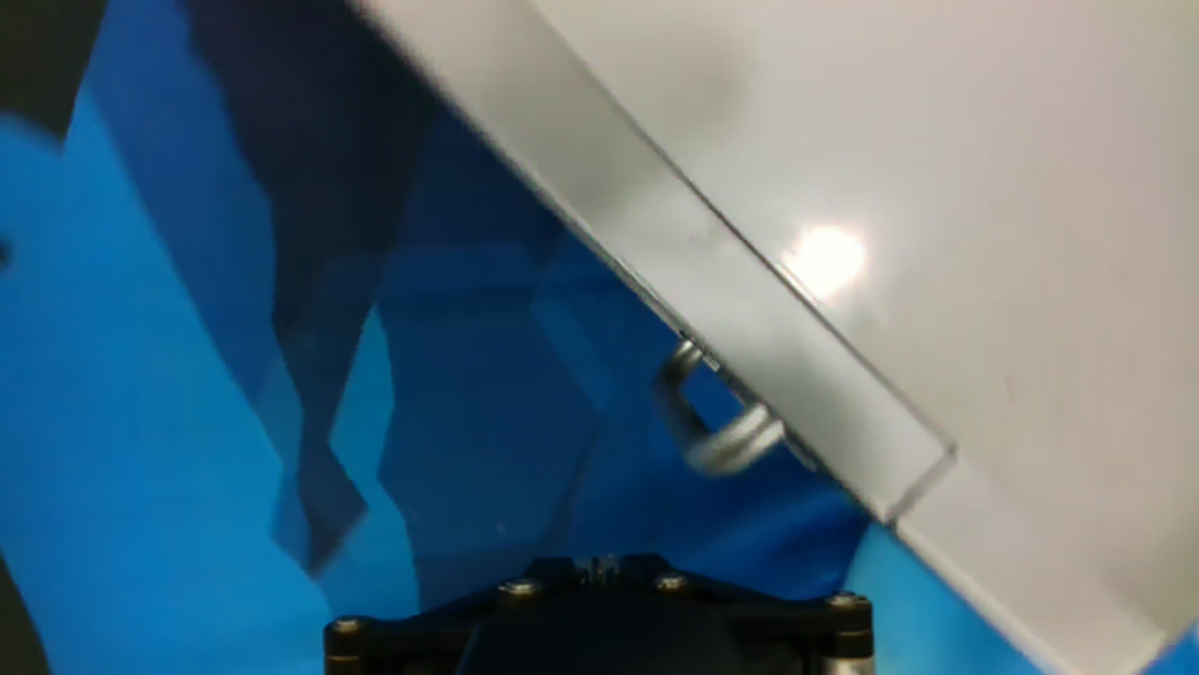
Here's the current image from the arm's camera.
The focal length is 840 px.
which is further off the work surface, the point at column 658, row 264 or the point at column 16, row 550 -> The point at column 658, row 264.
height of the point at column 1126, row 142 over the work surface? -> 0.276 metres.
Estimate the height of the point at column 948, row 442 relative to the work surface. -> 0.274 metres.
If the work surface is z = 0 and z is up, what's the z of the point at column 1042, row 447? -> 0.274 metres.
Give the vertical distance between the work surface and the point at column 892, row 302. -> 0.275 metres.
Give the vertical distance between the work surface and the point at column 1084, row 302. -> 0.275 metres.
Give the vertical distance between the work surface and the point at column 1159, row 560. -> 0.273 metres.
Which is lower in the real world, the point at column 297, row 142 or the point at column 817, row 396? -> The point at column 297, row 142.
